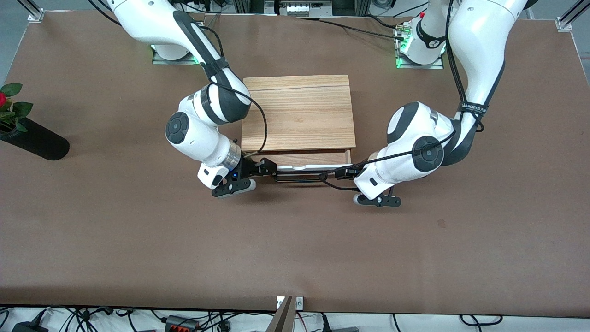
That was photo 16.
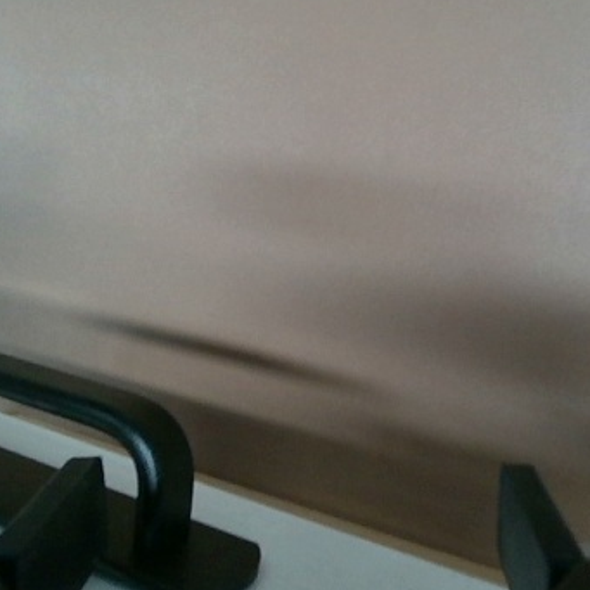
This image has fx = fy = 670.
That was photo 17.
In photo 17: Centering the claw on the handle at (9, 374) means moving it 83 millimetres left and 18 millimetres up.
